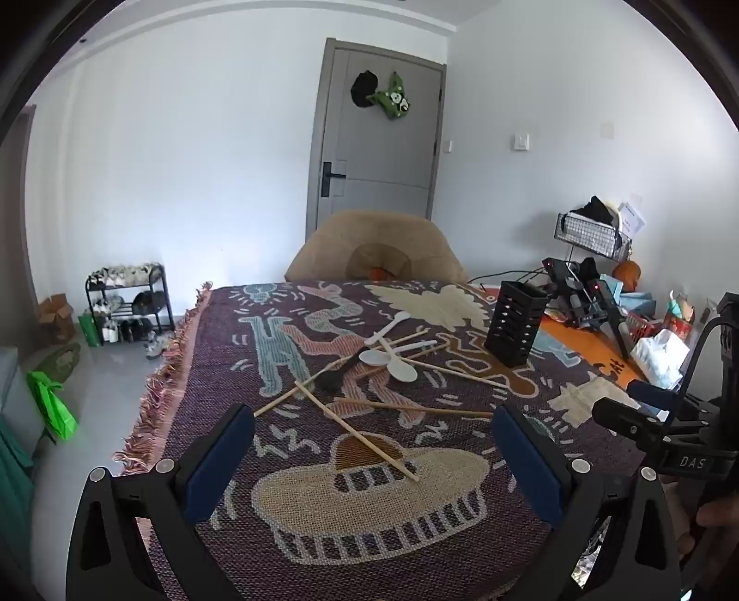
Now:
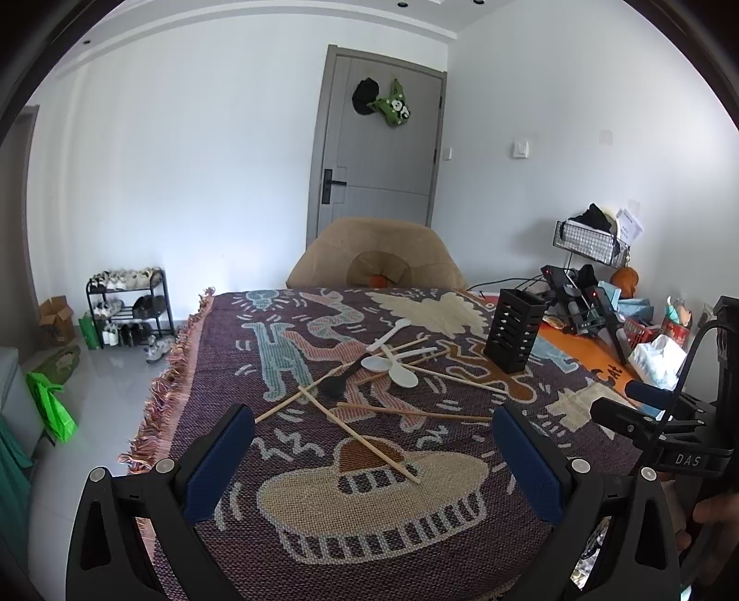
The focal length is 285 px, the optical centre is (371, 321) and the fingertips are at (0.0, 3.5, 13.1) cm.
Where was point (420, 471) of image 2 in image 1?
[419, 469]
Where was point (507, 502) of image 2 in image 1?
[508, 500]
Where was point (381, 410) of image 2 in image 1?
[379, 405]
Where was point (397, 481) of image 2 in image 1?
[395, 479]
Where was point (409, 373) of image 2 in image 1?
[408, 367]
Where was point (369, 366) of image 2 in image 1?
[367, 360]
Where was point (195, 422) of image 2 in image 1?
[190, 419]
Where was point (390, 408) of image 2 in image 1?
[388, 403]
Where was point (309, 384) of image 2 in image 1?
[306, 379]
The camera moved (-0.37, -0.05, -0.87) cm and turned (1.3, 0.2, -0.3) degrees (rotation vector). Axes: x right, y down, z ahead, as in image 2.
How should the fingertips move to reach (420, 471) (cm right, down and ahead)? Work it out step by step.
Match in image 1: (419, 469)
Lens distortion: too large to triangulate
Depth by eye: about 25.0 cm
Right of the camera: about 4.8 cm
Down from the camera: about 14.7 cm
From the fingertips = (right, down, depth) - fingertips = (4.8, 14.7, 25.0) - (0.0, 3.5, 13.1) = (4.8, 11.2, 11.9) cm
Would closing now pinch that exact spot? no
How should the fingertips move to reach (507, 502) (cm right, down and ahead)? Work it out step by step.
Match in image 1: (508, 500)
Lens distortion: too large to triangulate
Depth by eye: about 21.3 cm
Right of the camera: about 13.2 cm
Down from the camera: about 17.5 cm
From the fingertips = (right, down, depth) - fingertips = (13.2, 17.5, 21.3) - (0.0, 3.5, 13.1) = (13.2, 14.0, 8.2) cm
Would closing now pinch that exact spot? no
